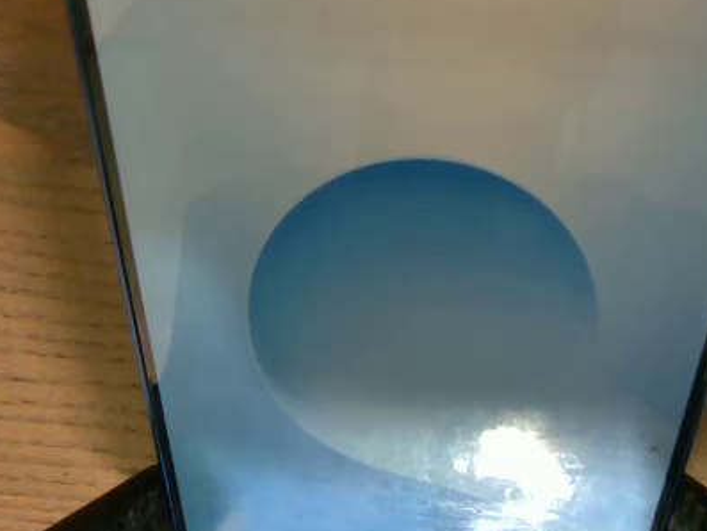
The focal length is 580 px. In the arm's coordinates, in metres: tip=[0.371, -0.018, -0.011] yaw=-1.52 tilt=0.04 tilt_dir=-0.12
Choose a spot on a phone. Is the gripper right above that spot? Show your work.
Phone: pixel (417, 278)
Going straight down, the gripper lands at: (415, 499)
Error right in the image ≈ -0.001 m
Error up in the image ≈ 0.043 m
Image right, in the arm's axes = (cos(yaw), sin(yaw)) = (cos(-1.52), sin(-1.52)) = (0.051, -0.999)
Image up, in the arm's axes = (-sin(yaw), cos(yaw)) = (0.999, 0.051)
Move = error right × image right + error up × image up = -0.001 × (0.051, -0.999) + 0.043 × (0.999, 0.051) = (0.043, 0.003) m
Goal = tip + move = (0.371, -0.018) + (0.043, 0.003) = (0.414, -0.015) m
Distance to move = √(0.043² + 0.003²) = 0.043 m
Lined up (within 0.02 m)? 0.043 ≥ 0.02, so no
